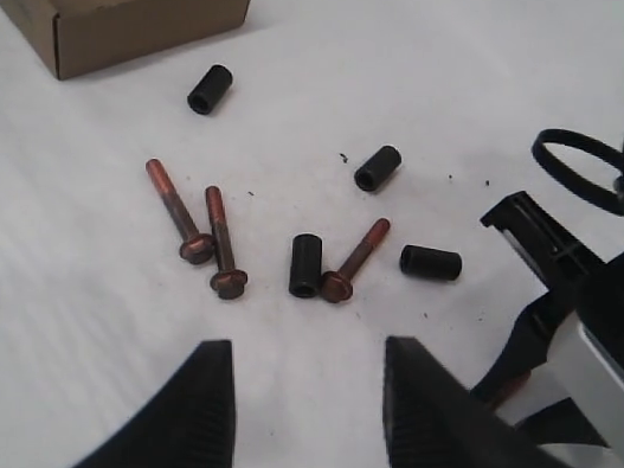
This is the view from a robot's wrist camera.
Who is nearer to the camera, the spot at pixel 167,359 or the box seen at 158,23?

The spot at pixel 167,359

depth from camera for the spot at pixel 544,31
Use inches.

Approximately 22.6in

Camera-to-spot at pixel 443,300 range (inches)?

Approximately 14.1in

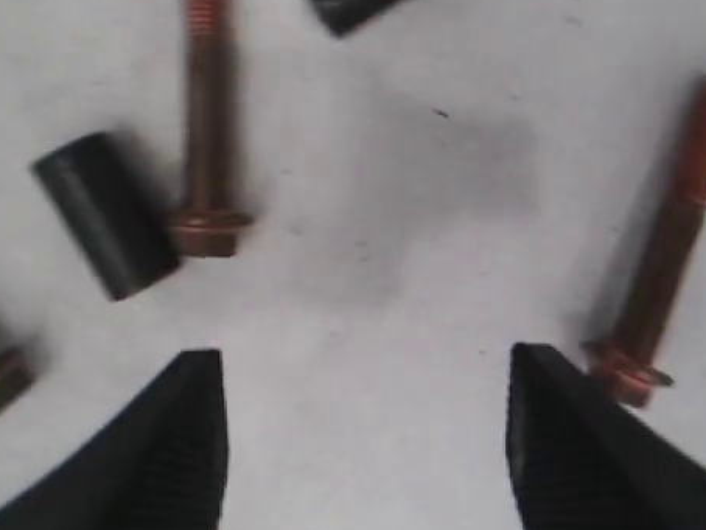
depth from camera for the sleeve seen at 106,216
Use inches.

Approximately 6.4in

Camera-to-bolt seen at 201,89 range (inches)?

Approximately 6.5in

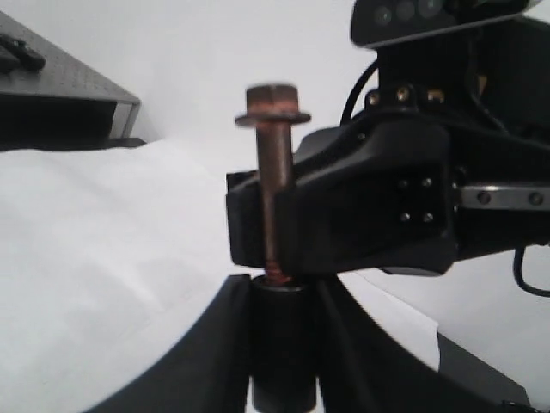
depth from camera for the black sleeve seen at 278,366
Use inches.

Approximately 4.1in

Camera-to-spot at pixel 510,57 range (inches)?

Approximately 6.0in

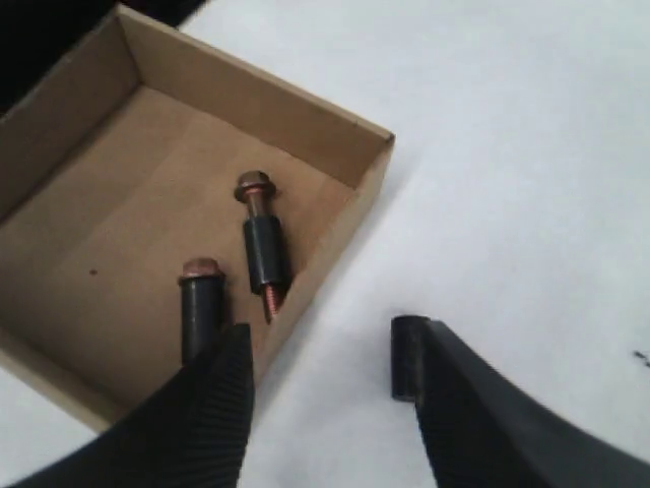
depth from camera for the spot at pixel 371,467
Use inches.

Approximately 7.9in

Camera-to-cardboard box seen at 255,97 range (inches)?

Approximately 9.2in

